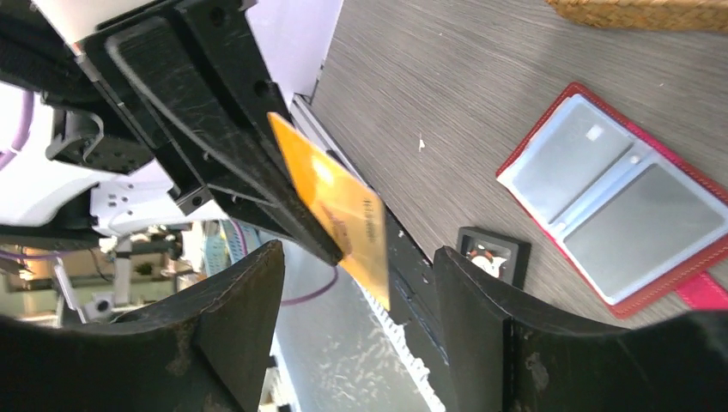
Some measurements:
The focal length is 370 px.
> What direction should the gripper shift laterally to get closer to the woven tray at (x=597, y=16)? Return JSON.
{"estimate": "right"}
> Relative to the red card holder at (x=681, y=275), is the gripper on the right or the left in this photo? Return JSON.
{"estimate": "left"}
> Which way does the woven tray at (x=597, y=16) need to move relative to the camera to reach the tan-orange credit card at (x=342, y=202), farther or closer? Return JSON.
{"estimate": "closer"}
> The woven tray at (x=597, y=16): which way does the tan-orange credit card at (x=342, y=202) have to move to get there, right or left? Return JSON.
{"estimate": "right"}
> Toward the tan-orange credit card at (x=342, y=202), does the red card holder at (x=681, y=275) need to move up or down in the image? Return JSON.
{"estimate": "up"}
> To reach where the red card holder at (x=681, y=275) sits, must the tan-orange credit card at (x=342, y=202) move closer to the camera or farther from the camera? Return JSON.
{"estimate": "farther"}
